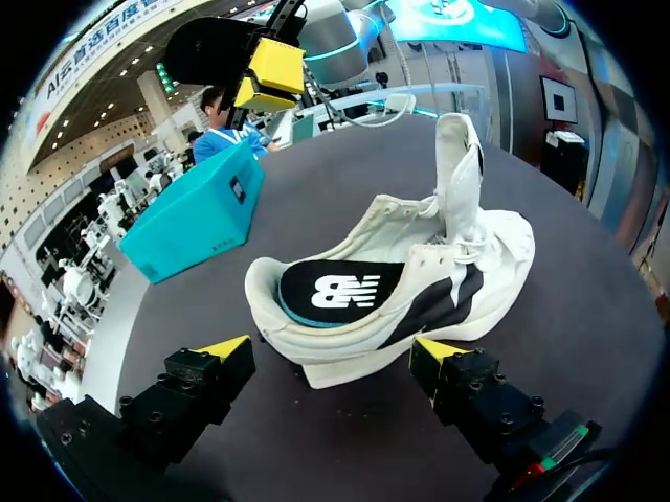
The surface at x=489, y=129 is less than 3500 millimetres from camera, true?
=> yes
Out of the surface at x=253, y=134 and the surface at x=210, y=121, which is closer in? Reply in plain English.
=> That's the surface at x=210, y=121.
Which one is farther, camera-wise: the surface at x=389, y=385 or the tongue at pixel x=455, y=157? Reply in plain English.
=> That would be the surface at x=389, y=385.
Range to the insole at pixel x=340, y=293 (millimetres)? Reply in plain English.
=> That's 154 millimetres.
